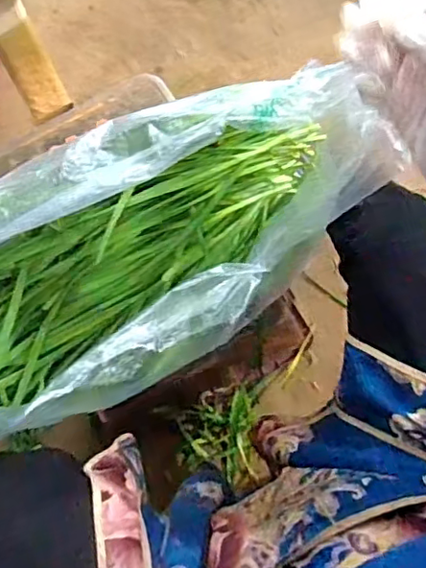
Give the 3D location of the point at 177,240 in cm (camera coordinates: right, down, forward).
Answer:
(-3.5, -4.8, 57.7)

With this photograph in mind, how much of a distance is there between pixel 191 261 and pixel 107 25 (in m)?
0.726

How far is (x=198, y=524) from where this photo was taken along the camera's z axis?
1.767ft

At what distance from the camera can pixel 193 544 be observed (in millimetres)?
511

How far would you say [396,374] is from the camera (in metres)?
0.528

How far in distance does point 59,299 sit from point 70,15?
2.565 feet

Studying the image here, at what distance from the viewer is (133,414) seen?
868mm

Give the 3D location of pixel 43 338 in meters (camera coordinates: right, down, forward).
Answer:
(-0.157, 0.045, 0.556)

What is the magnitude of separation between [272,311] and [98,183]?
0.466 m

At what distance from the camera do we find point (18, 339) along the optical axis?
548 millimetres

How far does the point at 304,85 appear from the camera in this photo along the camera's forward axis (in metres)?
0.455

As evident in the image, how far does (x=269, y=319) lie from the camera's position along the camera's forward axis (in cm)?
87.6

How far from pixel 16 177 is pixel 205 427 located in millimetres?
513

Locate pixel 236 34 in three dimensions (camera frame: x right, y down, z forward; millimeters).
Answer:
(45, -481, 1042)

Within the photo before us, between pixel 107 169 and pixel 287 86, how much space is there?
0.539ft

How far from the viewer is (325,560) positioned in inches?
17.43

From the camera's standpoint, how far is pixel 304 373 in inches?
34.85
